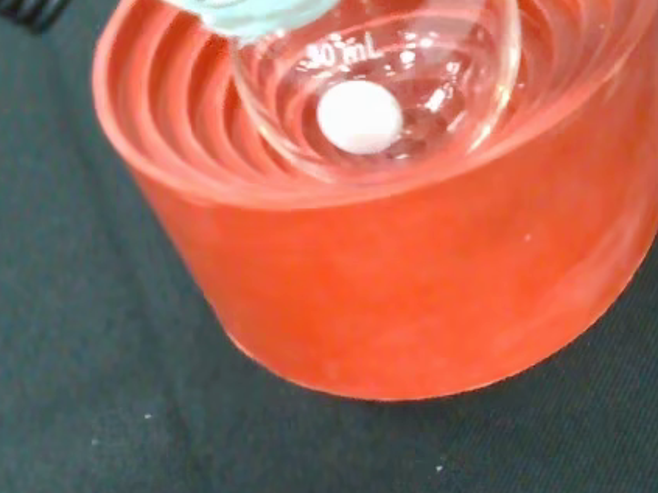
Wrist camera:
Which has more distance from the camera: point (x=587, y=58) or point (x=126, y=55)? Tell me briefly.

As for point (x=126, y=55) and point (x=587, y=58), the farther away is point (x=126, y=55).

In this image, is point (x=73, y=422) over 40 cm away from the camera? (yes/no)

no

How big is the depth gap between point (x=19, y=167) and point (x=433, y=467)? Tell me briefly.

From the camera, point (x=19, y=167) is more distant than point (x=433, y=467) by 8.0 cm.

